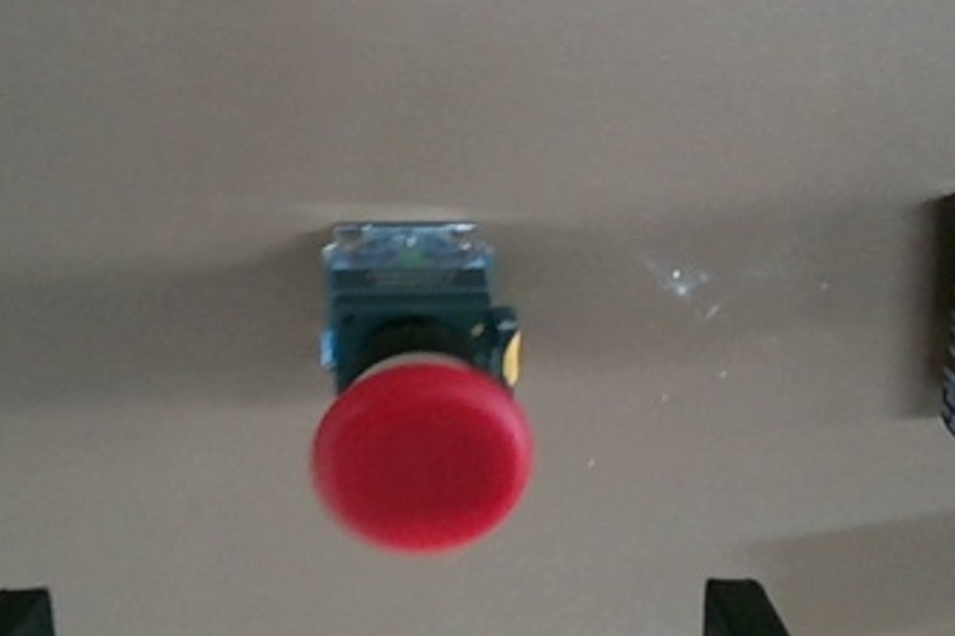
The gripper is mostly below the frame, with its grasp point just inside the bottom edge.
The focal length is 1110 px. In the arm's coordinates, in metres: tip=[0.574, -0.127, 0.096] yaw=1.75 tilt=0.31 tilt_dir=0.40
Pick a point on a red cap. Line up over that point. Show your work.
Red cap: at (424, 450)
Where the gripper would land: (383, 492)
Gap right in the image: about 0.008 m
Gap up in the image: about 0.008 m
Image right, in the arm's axes = (cos(yaw), sin(yaw)) = (cos(1.75), sin(1.75)) = (-0.178, 0.984)
Image up, in the arm's axes = (-sin(yaw), cos(yaw)) = (-0.984, -0.178)
Move = gap right * image right + gap up * image up = 0.008 * (-0.178, 0.984) + 0.008 * (-0.984, -0.178) = (-0.009, 0.006) m
Goal = tip + move = (0.574, -0.127) + (-0.009, 0.006) = (0.565, -0.121) m
Distance to move = sqrt((-0.009)^2 + 0.006^2) = 0.011 m
Lined up before moving (within 0.02 m)? 0.011 < 0.02, so yes
